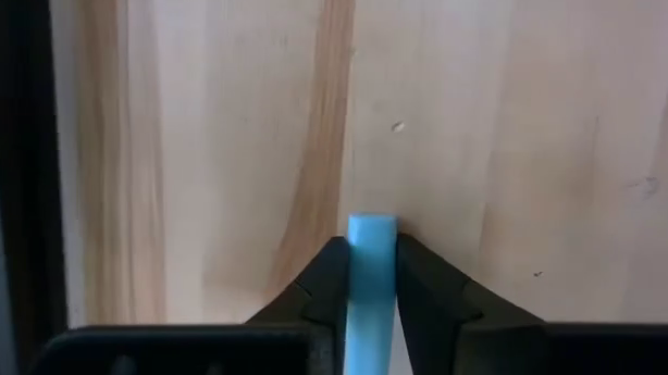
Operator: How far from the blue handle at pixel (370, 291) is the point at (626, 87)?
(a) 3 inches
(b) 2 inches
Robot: (a) 3 inches
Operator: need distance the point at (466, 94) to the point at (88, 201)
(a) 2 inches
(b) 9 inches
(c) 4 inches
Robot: (c) 4 inches
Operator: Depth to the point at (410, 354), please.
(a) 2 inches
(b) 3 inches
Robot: (b) 3 inches
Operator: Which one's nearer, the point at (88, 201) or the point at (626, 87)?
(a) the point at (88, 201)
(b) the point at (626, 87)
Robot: (b) the point at (626, 87)
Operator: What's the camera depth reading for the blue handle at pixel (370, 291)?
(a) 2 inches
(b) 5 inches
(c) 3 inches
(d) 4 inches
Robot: (d) 4 inches
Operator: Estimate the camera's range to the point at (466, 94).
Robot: 3 inches.
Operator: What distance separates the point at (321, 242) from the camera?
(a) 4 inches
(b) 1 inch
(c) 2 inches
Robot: (a) 4 inches
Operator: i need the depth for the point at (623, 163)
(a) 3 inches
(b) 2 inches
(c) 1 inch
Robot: (a) 3 inches
